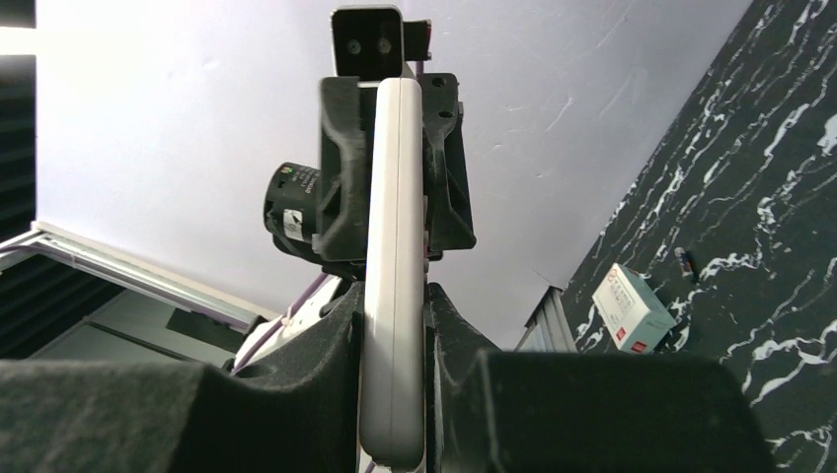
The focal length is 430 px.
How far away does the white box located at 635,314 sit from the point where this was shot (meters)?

0.451 meters

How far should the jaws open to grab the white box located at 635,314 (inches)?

2.5 inches

